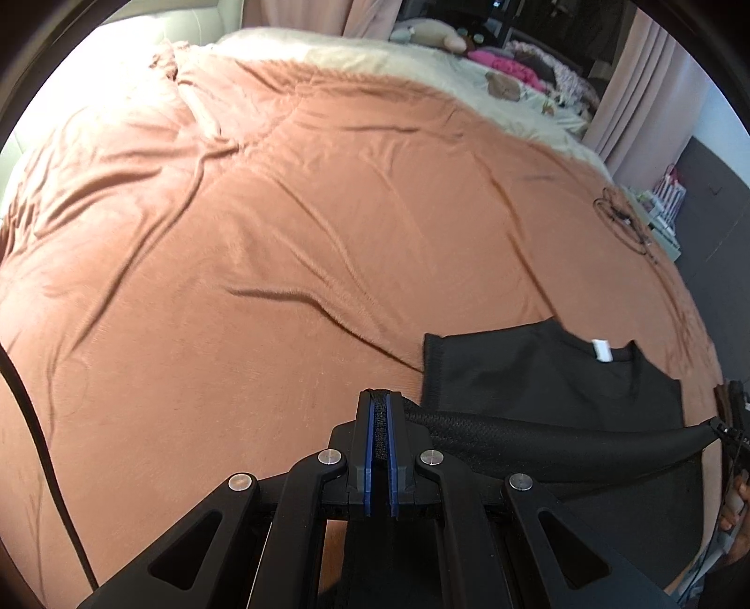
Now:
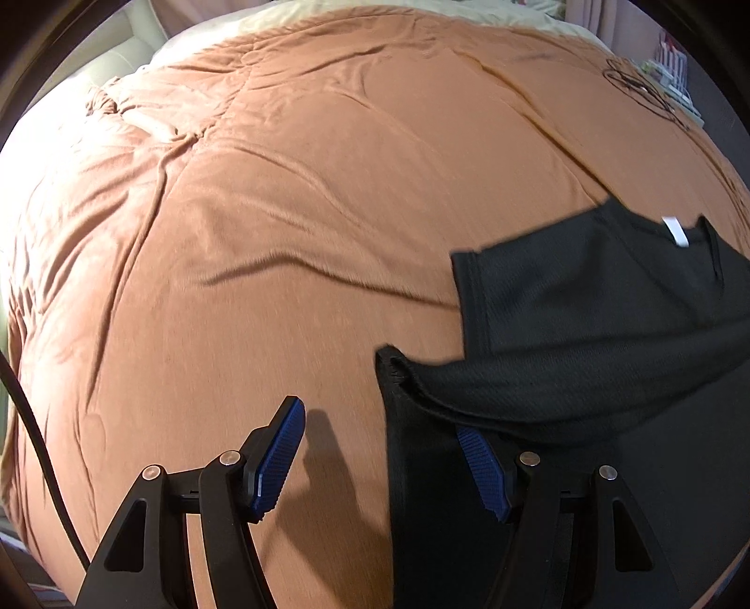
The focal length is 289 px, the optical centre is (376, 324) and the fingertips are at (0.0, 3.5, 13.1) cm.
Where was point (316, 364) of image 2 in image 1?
[315, 383]
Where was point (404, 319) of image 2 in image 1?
[382, 370]
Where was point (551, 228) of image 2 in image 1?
[497, 332]
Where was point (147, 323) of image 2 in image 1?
[165, 302]
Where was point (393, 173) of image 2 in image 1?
[397, 259]
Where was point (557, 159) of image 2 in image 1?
[521, 279]
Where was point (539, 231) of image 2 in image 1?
[488, 332]
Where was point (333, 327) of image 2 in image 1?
[331, 360]
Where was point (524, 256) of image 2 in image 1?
[473, 347]
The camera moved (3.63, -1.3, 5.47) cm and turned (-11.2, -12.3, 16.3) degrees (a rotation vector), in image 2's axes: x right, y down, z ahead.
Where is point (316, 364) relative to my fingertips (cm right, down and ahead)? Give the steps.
In image 1: (315, 383)
Lens distortion: small
With the camera's turn undone = (315, 383) rotated by (11.2, 12.3, -16.3) degrees = (388, 331)
Disparity in x = 388 - 316 = 72 px
Pixels from centre = 388 - 376 = 12 px
Depth = (focal length * move right - pixels from centre * move ahead) / disparity = (289 * 3.63 - 12 * 5.47) / 72 = (1049.07 - 65.64) / 72 = 983.43 / 72 = 13.7 cm
Right of the camera = (x - centre x) * depth / focal length = (316 - 376) * 13.7 / 289 = -2.8 cm
Down from the camera = (y - centre y) * depth / focal length = (364 - 324) * 13.7 / 289 = 1.9 cm
From the fingertips = (right, down, depth) - fingertips = (-2.8, 1.9, 13.7) - (0.0, 3.5, 13.1) = (-2.8, -1.6, 0.6) cm
Between the fingers? maybe
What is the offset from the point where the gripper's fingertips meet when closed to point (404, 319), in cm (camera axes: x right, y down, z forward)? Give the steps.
In image 1: (382, 370)
Lens distortion: small
With the camera's turn undone = (382, 370) rotated by (11.2, 12.3, -16.3) degrees = (449, 302)
Disparity in x = 449 - 404 = 45 px
Pixels from centre = 449 - 376 = 73 px
Depth = (focal length * move right - pixels from centre * move ahead) / disparity = (289 * 3.63 - 73 * 5.47) / 45 = (1049.07 - 399.31) / 45 = 649.76 / 45 = 14.4 cm
Right of the camera = (x - centre x) * depth / focal length = (404 - 376) * 14.4 / 289 = 1.4 cm
Down from the camera = (y - centre y) * depth / focal length = (319 - 324) * 14.4 / 289 = -0.2 cm
From the fingertips = (right, down, depth) - fingertips = (1.4, -0.2, 14.4) - (0.0, 3.5, 13.1) = (1.4, -3.7, 1.3) cm
Between the fingers? no
